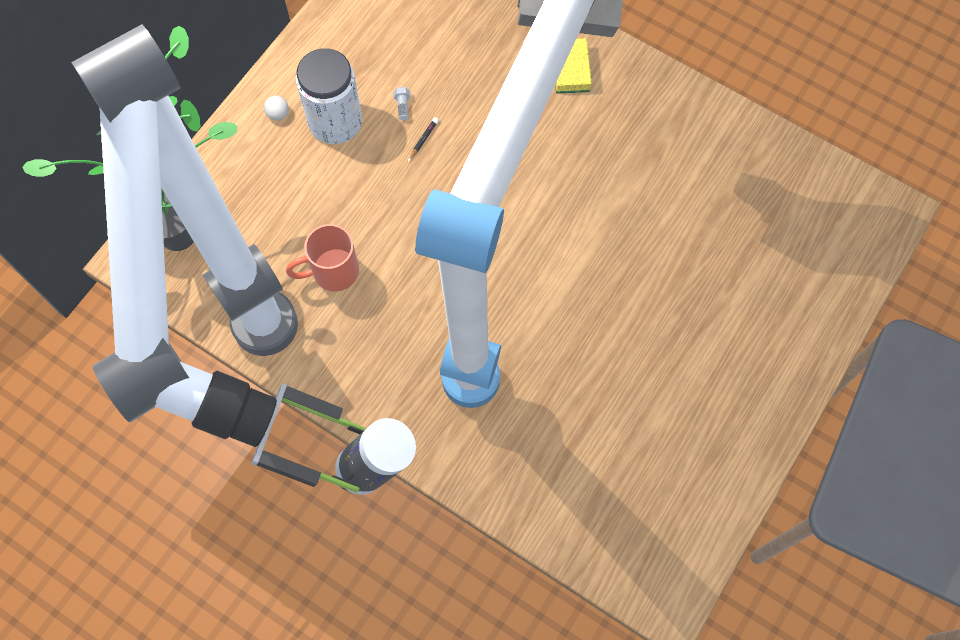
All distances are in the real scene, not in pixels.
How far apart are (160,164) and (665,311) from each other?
813 millimetres

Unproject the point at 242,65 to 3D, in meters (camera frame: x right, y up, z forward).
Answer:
(-0.547, 0.587, 2.563)

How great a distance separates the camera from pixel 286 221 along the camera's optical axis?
1769mm

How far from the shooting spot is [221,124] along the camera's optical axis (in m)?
1.582

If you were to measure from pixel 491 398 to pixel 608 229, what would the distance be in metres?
0.338

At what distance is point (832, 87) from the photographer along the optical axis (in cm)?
269.4

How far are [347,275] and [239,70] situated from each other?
42.11 inches

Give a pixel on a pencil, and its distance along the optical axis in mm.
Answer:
[424, 137], 1811 mm

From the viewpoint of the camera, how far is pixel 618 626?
2261mm

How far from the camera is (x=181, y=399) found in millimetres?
1239

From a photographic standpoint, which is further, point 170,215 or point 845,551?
point 845,551

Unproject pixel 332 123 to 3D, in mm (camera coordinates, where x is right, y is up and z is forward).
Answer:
(-232, 309, 1748)

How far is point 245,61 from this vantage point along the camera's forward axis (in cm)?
256.5

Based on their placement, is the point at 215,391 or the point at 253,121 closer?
the point at 215,391

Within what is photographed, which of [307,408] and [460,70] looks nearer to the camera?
[307,408]

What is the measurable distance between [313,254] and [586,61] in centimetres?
55.7

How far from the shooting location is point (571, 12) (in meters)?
1.207

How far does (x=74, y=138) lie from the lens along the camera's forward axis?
7.042ft

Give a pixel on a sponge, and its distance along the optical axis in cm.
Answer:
[576,70], 183.4 cm
